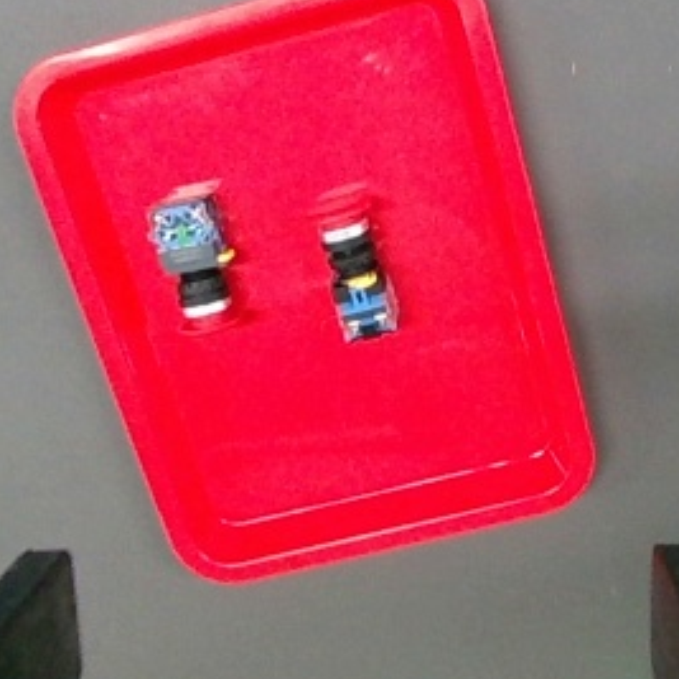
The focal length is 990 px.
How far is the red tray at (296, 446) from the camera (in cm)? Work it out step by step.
Actual span ≈ 33.5 cm
Opposite edges: (234, 8), (385, 547)
Apparent span = √((385 - 234)² + (547 - 8)²) = 560 px
Distance from the camera = focal length × actual span / apparent span = 990 × 33.5 / 560 = 59.2 cm
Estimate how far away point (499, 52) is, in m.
0.554
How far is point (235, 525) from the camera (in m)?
0.632
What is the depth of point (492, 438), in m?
0.616
